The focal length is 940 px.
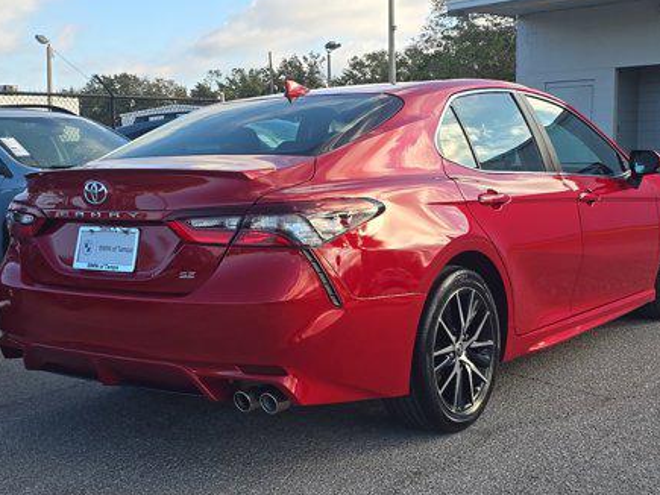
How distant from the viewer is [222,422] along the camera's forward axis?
14.4 feet

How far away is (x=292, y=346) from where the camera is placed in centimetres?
347

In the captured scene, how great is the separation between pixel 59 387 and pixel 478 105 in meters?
2.70

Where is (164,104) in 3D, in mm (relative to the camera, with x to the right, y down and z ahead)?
(-4741, -4104, 27034)

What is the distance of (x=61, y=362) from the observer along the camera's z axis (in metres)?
3.93

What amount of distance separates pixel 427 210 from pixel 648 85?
19234mm

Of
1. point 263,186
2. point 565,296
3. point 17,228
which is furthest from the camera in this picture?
point 565,296

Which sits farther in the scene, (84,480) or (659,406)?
(659,406)

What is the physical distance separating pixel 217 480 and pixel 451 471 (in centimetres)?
93

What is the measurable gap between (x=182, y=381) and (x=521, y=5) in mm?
17716

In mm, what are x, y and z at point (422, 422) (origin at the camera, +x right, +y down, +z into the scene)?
(404, 765, 4070)

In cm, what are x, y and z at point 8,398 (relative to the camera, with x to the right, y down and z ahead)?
(-171, 80, 496)

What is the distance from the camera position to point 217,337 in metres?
3.51

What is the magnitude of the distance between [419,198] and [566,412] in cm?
133

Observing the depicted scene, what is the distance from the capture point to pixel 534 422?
4.29 meters

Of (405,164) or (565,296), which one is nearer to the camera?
(405,164)

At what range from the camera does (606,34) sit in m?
20.6

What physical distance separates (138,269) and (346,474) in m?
1.16

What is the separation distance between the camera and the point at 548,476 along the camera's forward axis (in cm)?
363

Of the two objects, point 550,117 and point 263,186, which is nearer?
point 263,186

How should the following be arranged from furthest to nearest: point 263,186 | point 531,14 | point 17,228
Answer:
point 531,14 > point 17,228 > point 263,186

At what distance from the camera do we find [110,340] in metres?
3.75

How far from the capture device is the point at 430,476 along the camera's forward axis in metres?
3.66
